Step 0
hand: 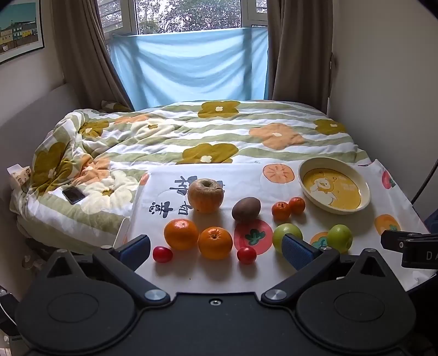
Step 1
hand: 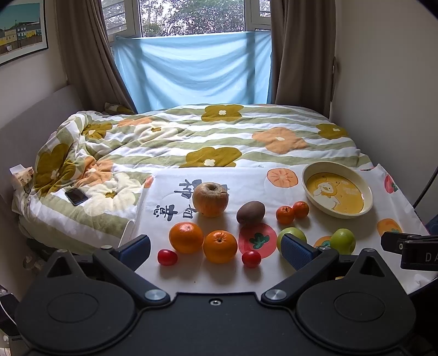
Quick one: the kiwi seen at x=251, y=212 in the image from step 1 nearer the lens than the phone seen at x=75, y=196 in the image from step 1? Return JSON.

{"value": true}

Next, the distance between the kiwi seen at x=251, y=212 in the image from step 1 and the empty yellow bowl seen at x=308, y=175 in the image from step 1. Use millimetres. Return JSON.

{"value_mm": 220}

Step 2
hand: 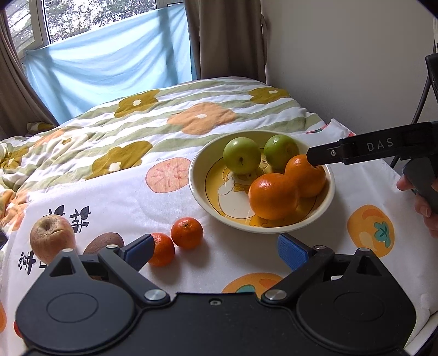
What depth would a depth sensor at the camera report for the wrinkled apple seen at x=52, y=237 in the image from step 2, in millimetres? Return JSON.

{"value_mm": 190}

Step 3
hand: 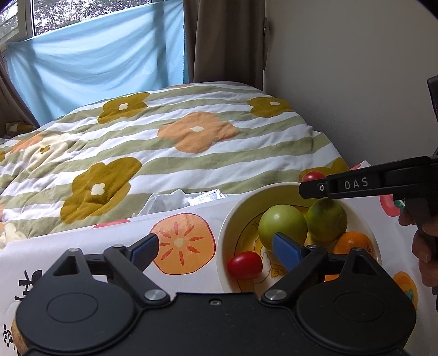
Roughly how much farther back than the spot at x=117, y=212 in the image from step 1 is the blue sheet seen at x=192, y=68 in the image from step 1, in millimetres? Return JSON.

{"value_mm": 784}

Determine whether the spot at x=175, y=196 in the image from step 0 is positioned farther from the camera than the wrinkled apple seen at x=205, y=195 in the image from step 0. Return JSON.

{"value": true}

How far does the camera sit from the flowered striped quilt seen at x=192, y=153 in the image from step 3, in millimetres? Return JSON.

{"value_mm": 658}

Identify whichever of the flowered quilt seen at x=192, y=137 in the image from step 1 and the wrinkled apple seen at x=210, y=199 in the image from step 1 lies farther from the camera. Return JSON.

{"value": "flowered quilt"}

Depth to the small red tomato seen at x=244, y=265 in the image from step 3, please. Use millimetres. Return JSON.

{"value_mm": 190}

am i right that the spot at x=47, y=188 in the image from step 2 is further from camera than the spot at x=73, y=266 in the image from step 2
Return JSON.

{"value": true}

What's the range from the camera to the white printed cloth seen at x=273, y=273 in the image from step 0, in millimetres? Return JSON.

{"value_mm": 320}

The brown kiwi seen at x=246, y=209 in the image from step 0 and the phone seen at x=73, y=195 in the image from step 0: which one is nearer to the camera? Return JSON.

{"value": "brown kiwi"}

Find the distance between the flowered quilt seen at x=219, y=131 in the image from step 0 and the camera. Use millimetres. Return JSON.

{"value_mm": 1073}

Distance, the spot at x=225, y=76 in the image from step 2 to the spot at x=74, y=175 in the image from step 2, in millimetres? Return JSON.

{"value_mm": 1201}

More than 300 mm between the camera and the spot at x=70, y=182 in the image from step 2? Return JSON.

{"value": true}

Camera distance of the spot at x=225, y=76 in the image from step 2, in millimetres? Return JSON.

{"value_mm": 1340}

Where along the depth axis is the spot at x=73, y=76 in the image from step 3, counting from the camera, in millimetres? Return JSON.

{"value_mm": 976}

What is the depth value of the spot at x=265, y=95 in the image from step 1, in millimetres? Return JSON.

{"value_mm": 1651}

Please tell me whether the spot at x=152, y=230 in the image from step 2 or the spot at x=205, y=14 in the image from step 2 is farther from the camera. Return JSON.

{"value": "spot at x=205, y=14 in the image from step 2"}

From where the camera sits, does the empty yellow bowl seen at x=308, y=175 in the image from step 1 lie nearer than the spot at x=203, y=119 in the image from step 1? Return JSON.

{"value": true}

